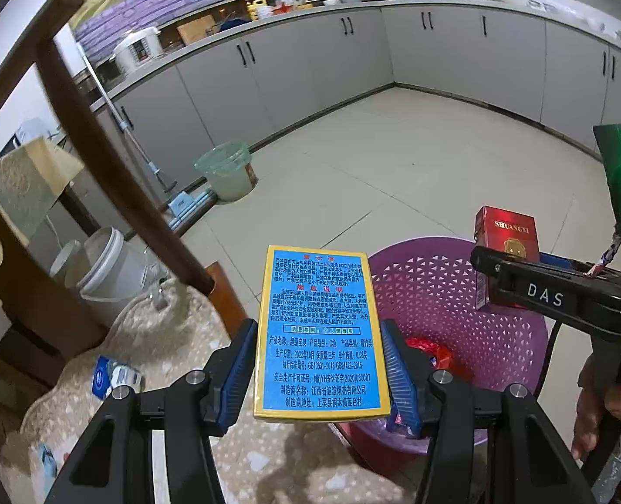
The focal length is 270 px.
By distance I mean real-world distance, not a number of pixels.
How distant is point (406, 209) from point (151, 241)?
85.4 centimetres

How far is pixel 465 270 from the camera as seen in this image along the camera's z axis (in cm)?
27.3

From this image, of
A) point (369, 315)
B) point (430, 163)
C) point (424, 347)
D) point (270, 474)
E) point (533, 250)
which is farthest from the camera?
point (430, 163)

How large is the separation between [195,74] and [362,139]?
0.966 metres

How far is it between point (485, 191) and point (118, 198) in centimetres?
109.4

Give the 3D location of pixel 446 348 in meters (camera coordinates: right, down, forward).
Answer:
(0.214, 0.153, 0.366)

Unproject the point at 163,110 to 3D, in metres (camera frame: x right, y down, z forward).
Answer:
(-0.758, -0.722, 1.083)

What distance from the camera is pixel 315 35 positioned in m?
1.277

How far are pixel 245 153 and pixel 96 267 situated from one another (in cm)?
78.5

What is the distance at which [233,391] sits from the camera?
0.076 metres

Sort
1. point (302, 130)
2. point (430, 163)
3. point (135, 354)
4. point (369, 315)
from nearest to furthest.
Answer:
point (369, 315), point (135, 354), point (430, 163), point (302, 130)

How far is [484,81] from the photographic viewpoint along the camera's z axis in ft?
3.871

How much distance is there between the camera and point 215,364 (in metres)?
0.082

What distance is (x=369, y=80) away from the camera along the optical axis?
1.691 m

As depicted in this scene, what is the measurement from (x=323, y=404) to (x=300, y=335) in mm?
31

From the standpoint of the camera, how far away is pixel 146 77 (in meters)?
0.924

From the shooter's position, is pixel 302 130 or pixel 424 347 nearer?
pixel 424 347

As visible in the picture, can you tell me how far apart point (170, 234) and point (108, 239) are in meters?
0.778

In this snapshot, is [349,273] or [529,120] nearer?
[349,273]

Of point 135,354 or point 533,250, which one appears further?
point 135,354

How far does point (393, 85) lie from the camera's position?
1.833 m

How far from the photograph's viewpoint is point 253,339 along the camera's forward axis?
0.345ft

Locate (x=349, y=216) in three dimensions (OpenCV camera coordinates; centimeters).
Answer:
(14.2, -13.0, 95.9)
